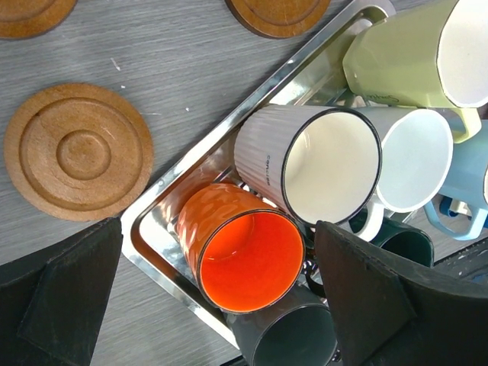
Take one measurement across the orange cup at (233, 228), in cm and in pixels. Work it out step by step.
Real span ~ 11.1 cm
Endpoints: (212, 185), (271, 303)
Apparent span = sqrt((271 - 212)**2 + (303 - 185)**2) = 132 px
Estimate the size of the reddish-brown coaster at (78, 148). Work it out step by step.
Real span ~ 10.8 cm
Endpoints: (78, 84), (78, 220)
Apparent span = 220 - 84 = 136 px
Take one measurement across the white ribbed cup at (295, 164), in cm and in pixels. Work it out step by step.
Real span ~ 11.8 cm
Endpoints: (235, 163), (380, 166)
Apparent span = sqrt((380 - 235)**2 + (166 - 163)**2) = 145 px
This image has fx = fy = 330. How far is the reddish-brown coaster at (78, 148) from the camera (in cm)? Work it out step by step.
Distance = focal length * real span / apparent span = 330 * 10.8 / 136 = 26.2 cm
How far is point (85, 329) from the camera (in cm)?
11.0
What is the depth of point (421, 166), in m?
0.30
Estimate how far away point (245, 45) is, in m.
0.29
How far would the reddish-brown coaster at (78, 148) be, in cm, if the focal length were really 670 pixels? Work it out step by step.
Distance = focal length * real span / apparent span = 670 * 10.8 / 136 = 53.2 cm
